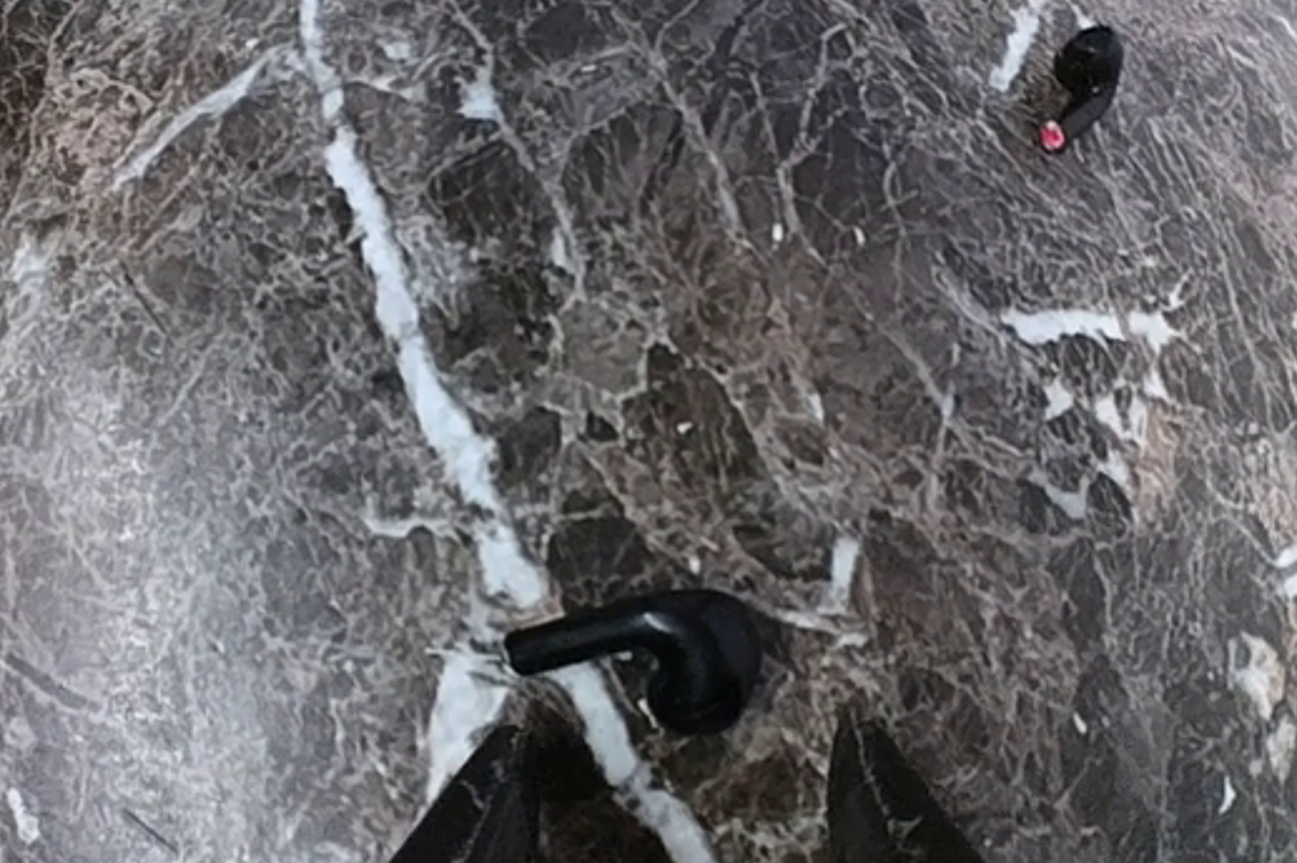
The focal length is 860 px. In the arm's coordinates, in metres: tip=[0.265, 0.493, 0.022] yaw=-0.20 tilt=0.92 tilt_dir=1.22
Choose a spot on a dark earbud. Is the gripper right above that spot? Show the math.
Dark earbud: at (701, 640)
Spot straight below the gripper: (671, 761)
Offset right in the picture ~ 0.001 m
Offset up in the picture ~ 0.015 m
Picture right, in the arm's axes = (cos(yaw), sin(yaw)) = (cos(-0.20), sin(-0.20)) = (0.980, -0.199)
Picture up, in the arm's axes = (-sin(yaw), cos(yaw)) = (0.199, 0.980)
Move = offset right * picture right + offset up * picture up = 0.001 * (0.980, -0.199) + 0.015 * (0.199, 0.980) = (0.004, 0.015) m
Target = tip + move = (0.265, 0.493) + (0.004, 0.015) = (0.269, 0.508) m
Length of the move = sqrt(0.004**2 + 0.015**2) = 0.016 m
Lined up (within 0.02 m)? 0.016 < 0.02, so yes
